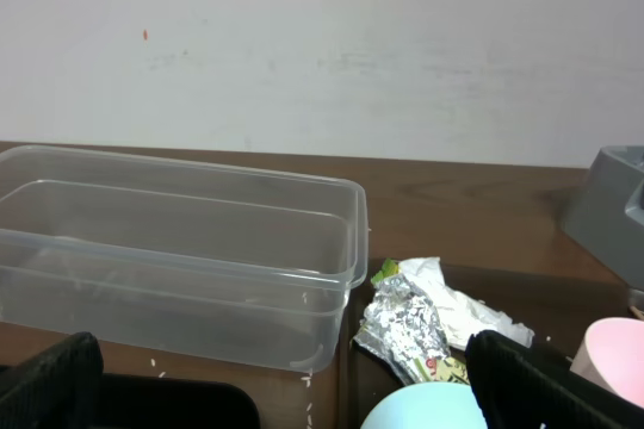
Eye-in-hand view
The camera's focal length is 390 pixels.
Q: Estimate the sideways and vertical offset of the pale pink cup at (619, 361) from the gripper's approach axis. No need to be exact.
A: 7 in to the right / 4 in down.
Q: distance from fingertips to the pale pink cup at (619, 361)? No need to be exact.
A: 8 in.
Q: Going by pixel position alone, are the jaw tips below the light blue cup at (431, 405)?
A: No.
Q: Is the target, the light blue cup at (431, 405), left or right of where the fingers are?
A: Right.
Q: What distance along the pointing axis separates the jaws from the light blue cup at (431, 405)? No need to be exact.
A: 3 in.
